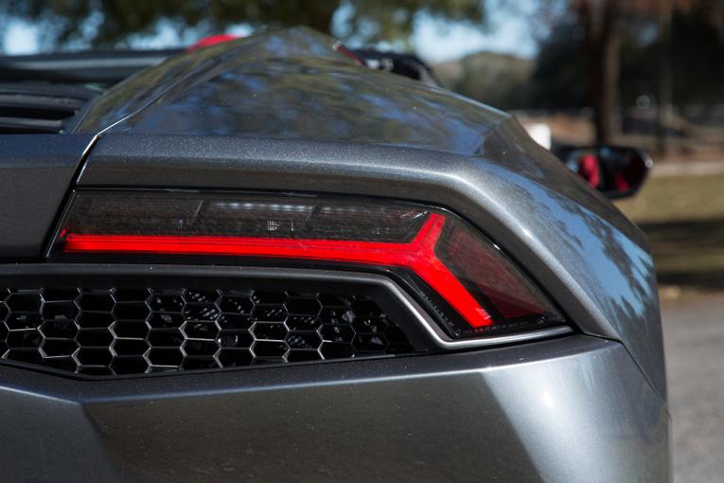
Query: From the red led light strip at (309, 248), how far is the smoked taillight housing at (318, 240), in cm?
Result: 1.3 centimeters.
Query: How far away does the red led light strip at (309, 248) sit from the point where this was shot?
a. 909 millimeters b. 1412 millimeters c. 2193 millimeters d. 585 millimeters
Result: b. 1412 millimeters
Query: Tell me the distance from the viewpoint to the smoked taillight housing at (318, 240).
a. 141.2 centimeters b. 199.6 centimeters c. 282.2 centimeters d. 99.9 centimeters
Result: a. 141.2 centimeters
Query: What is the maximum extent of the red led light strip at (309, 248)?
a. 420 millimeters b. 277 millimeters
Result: a. 420 millimeters
